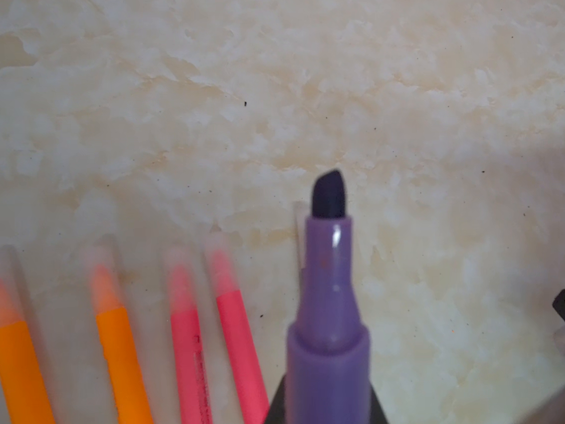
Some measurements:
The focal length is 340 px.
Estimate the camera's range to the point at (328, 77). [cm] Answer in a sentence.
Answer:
That's 27 centimeters.
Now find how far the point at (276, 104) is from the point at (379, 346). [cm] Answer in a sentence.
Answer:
I'd say 18 centimeters.
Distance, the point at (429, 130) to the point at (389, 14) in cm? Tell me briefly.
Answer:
About 12 centimeters.
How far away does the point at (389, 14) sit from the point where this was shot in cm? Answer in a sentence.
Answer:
The depth is 30 centimeters.
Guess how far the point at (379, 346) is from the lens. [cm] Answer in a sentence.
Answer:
Its depth is about 22 centimeters.
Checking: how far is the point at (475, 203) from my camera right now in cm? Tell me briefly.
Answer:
Looks like 25 centimeters.
